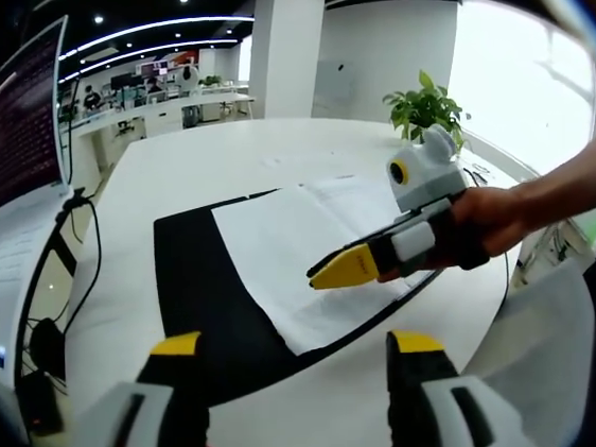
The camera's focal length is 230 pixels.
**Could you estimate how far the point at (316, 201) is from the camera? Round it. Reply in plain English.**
Relative to the camera, the point at (316, 201) sits at a depth of 42 cm.

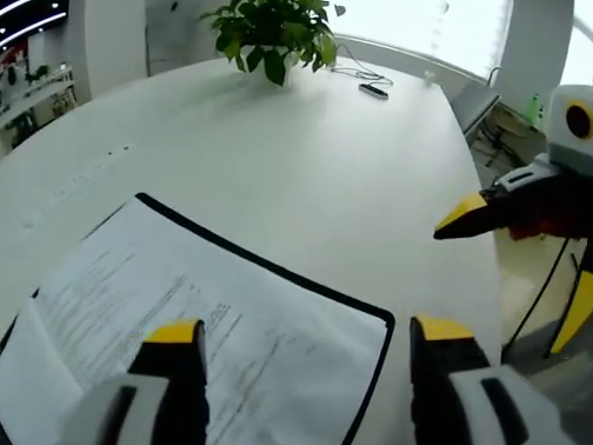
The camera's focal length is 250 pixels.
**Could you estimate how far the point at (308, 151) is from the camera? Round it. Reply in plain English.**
Relative to the camera, the point at (308, 151) sits at a depth of 37 cm.

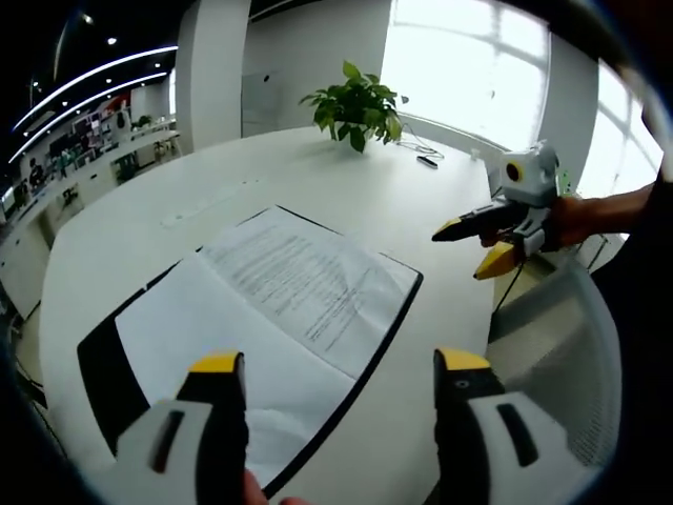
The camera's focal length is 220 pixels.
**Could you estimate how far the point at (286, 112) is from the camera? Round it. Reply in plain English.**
Relative to the camera, the point at (286, 112) sits at a depth of 255 cm.

